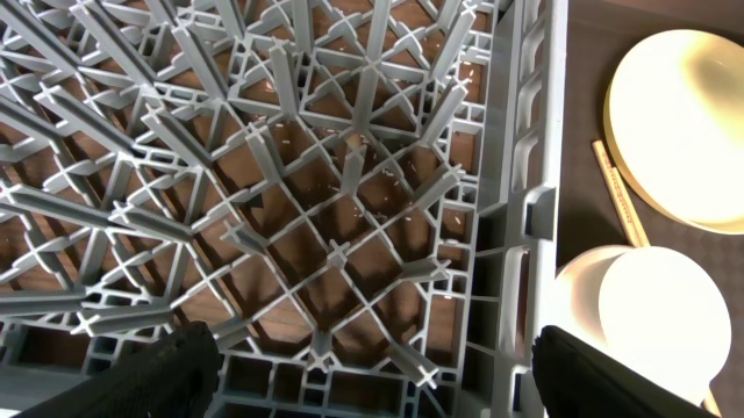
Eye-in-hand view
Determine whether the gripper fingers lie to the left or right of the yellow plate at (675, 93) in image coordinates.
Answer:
left
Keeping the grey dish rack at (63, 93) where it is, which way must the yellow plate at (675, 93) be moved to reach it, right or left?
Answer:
left
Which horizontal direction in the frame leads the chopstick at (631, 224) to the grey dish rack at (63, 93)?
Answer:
left
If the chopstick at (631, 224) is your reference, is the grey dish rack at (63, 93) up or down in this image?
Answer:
up
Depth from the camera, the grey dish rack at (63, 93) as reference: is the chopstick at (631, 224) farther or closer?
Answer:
farther
